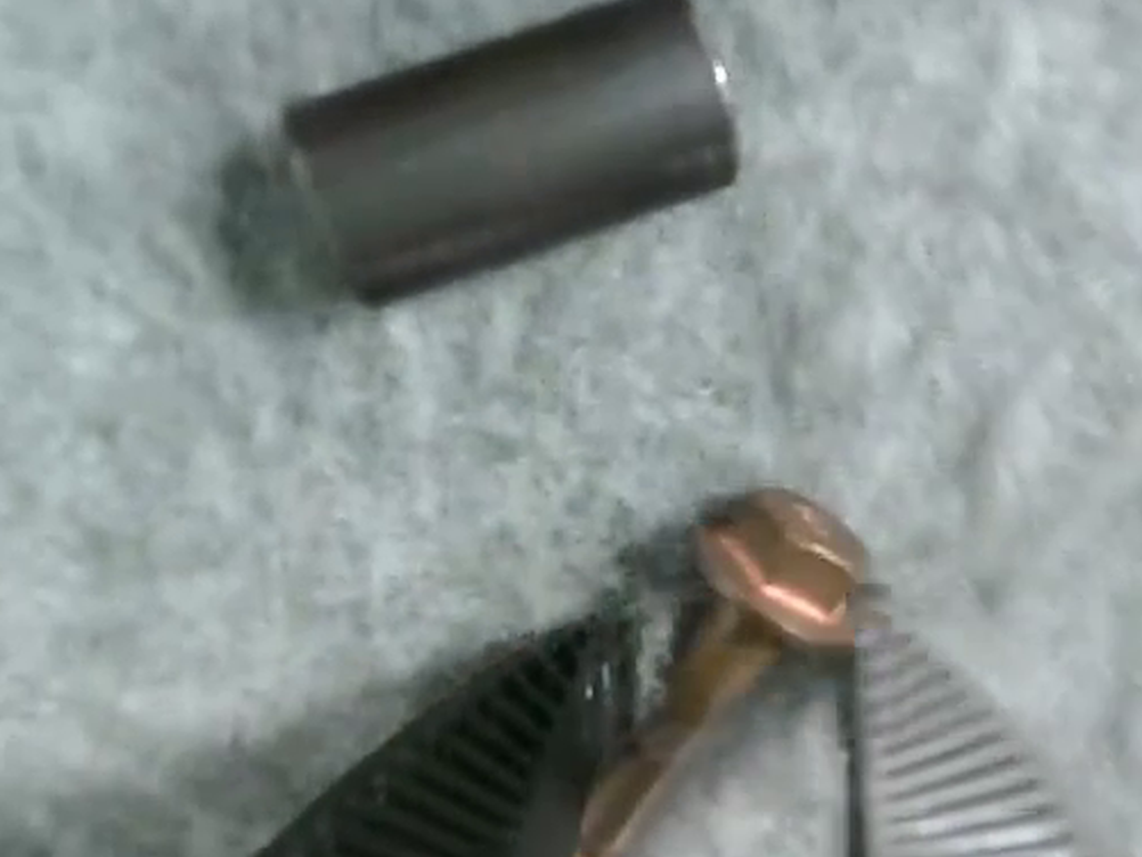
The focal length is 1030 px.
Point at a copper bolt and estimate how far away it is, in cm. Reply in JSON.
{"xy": [776, 566], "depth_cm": 10.6}
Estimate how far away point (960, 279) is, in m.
0.101
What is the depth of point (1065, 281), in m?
0.103
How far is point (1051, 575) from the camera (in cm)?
12.0
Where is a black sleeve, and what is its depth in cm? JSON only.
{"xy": [516, 140], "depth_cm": 8.6}
